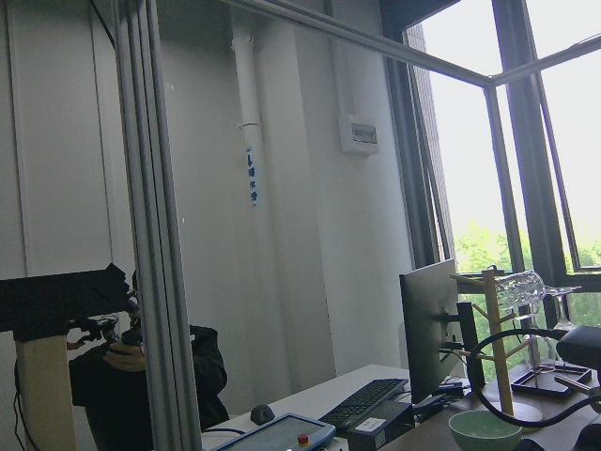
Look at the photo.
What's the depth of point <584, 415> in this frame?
956 mm.
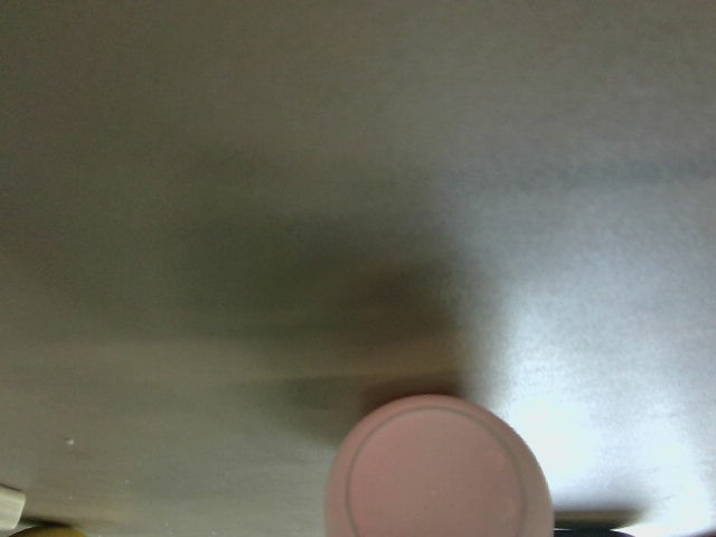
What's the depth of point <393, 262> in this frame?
94 mm.
